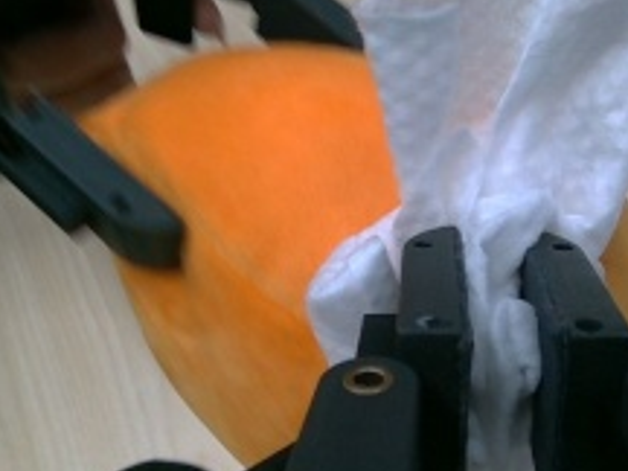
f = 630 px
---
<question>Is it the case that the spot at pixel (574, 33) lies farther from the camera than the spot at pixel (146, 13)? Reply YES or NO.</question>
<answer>NO</answer>
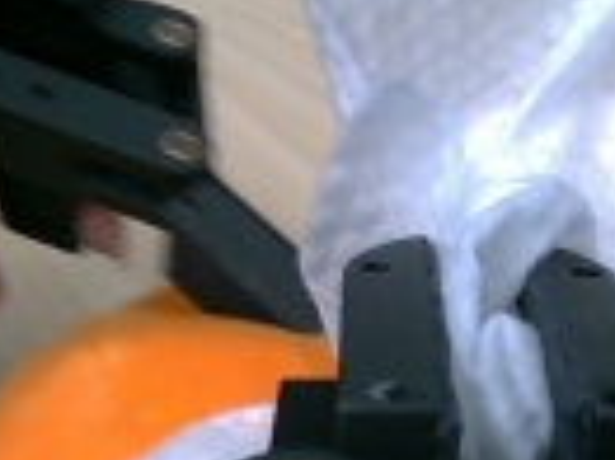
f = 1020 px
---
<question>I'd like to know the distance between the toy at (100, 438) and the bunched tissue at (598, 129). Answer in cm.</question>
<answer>6.3 cm</answer>
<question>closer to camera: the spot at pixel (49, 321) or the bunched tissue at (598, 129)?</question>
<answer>The bunched tissue at (598, 129)</answer>
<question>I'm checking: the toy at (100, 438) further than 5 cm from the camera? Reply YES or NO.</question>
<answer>YES</answer>
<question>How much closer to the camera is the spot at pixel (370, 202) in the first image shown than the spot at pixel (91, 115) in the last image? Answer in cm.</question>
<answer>5.6 cm</answer>
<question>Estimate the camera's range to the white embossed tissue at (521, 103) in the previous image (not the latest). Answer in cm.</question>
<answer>9.7 cm</answer>
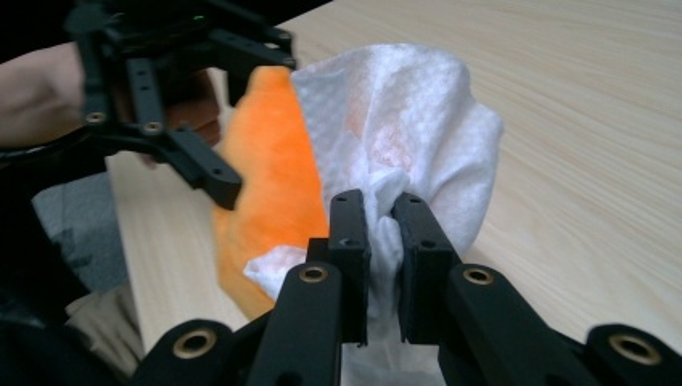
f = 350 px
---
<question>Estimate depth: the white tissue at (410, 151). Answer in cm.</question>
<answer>10.5 cm</answer>
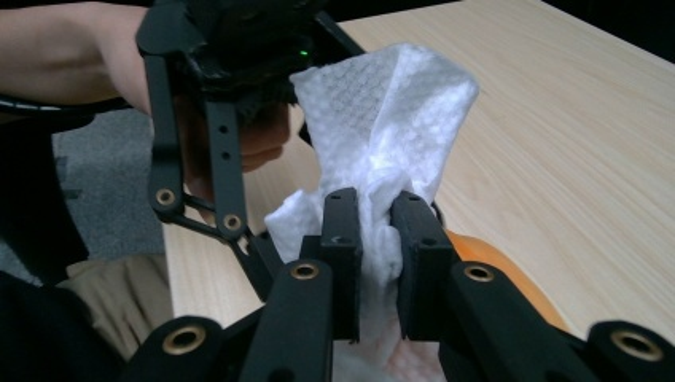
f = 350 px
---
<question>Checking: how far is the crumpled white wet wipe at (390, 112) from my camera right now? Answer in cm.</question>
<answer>10.6 cm</answer>
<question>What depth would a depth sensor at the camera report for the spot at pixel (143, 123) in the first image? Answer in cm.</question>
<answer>13.2 cm</answer>
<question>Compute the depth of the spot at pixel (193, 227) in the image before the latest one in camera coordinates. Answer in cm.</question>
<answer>28.2 cm</answer>
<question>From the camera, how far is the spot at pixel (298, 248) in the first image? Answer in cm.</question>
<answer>10.0 cm</answer>
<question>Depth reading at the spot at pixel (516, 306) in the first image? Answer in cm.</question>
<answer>8.6 cm</answer>
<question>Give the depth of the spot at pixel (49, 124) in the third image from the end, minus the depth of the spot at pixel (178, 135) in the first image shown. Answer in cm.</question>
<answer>3.1 cm</answer>
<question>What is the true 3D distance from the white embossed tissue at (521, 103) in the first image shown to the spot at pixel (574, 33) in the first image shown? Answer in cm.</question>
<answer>1.4 cm</answer>
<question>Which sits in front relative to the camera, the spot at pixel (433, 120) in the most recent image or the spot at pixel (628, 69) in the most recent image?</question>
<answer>The spot at pixel (433, 120) in the most recent image</answer>
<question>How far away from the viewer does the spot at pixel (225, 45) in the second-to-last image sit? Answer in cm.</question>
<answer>18.4 cm</answer>
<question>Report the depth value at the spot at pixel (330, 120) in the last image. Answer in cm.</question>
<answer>11.2 cm</answer>
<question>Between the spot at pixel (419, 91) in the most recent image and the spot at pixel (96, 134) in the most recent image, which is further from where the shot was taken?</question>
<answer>The spot at pixel (96, 134) in the most recent image</answer>
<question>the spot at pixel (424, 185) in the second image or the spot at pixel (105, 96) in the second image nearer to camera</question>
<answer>The spot at pixel (424, 185) in the second image</answer>
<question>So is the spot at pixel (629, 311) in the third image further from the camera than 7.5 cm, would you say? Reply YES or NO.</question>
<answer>YES</answer>
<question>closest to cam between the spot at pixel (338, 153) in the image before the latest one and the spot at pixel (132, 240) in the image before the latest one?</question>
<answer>The spot at pixel (338, 153) in the image before the latest one</answer>
